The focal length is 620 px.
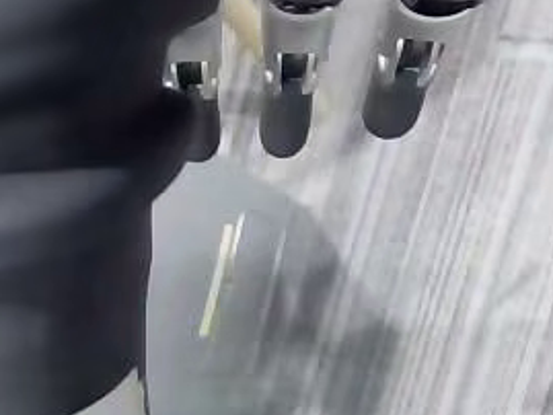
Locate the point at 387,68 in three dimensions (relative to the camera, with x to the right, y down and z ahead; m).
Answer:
(0.028, -0.036, 0.172)

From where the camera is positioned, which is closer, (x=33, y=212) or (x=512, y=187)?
(x=33, y=212)

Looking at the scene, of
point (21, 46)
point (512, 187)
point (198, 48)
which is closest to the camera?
point (21, 46)

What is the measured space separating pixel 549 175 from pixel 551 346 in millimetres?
144

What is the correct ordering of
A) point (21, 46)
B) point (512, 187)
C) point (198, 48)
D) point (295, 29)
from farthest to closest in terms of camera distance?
1. point (512, 187)
2. point (295, 29)
3. point (198, 48)
4. point (21, 46)

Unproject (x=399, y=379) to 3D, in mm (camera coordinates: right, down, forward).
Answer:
(111, 157, 582)

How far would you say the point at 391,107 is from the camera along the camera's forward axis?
186 mm

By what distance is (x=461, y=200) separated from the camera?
0.591 metres

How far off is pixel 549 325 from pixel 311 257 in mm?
214

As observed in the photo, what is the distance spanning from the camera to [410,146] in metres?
0.615

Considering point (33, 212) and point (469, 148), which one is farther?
point (469, 148)

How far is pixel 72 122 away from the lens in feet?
0.156

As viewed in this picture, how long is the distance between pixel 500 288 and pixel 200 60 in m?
0.499

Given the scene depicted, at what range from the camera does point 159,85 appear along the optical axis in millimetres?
55

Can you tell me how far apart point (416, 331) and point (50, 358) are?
0.561m

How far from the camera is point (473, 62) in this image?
60.7 centimetres

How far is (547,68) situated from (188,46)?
1.761ft

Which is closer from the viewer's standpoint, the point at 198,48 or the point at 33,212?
the point at 33,212

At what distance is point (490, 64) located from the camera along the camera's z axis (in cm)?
60.3

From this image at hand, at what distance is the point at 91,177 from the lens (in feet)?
0.165

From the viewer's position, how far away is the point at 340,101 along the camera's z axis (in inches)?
25.41

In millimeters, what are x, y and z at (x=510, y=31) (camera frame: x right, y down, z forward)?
(202, -153, 602)

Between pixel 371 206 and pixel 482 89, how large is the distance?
13.9 centimetres
